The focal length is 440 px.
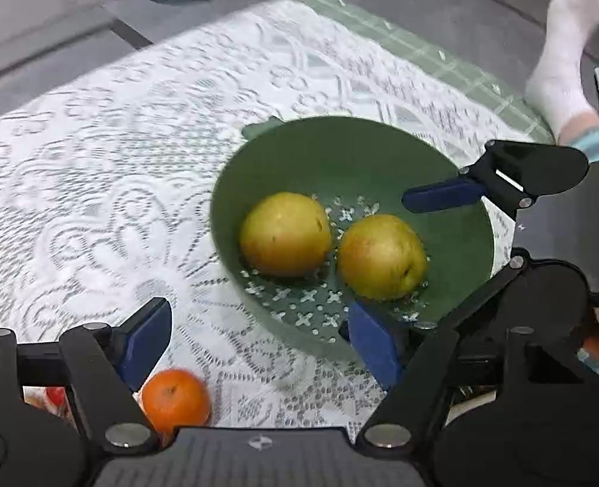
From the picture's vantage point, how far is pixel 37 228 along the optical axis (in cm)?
33.2

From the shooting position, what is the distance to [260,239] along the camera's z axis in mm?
295

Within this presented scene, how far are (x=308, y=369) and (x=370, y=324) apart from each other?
17.8cm

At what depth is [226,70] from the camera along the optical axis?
0.484 metres

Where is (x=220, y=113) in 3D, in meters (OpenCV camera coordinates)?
(-0.081, -0.134, 0.437)

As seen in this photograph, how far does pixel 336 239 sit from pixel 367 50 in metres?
0.322

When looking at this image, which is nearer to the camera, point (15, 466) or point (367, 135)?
point (15, 466)

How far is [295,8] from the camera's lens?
598 millimetres

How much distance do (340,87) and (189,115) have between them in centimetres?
17.6

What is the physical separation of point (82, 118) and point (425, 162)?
34.6 cm

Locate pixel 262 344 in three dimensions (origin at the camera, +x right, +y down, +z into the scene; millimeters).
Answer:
(-25, 70, 300)

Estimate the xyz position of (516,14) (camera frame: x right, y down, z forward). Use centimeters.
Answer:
(107.9, -105.9, 173.5)

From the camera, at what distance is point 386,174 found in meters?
0.351

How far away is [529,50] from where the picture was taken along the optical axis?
151.8 centimetres

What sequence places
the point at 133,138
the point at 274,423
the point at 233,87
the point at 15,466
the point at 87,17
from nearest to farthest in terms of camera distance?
the point at 15,466, the point at 274,423, the point at 133,138, the point at 233,87, the point at 87,17

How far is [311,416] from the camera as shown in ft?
0.896

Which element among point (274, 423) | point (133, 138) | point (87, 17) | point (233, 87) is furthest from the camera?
point (87, 17)

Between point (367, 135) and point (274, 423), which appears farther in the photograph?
point (367, 135)

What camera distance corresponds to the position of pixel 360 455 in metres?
0.060

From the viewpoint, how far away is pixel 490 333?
0.164 meters

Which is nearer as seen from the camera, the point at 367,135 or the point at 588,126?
the point at 367,135

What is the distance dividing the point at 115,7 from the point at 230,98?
53.43 inches

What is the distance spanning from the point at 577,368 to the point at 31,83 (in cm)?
145.1
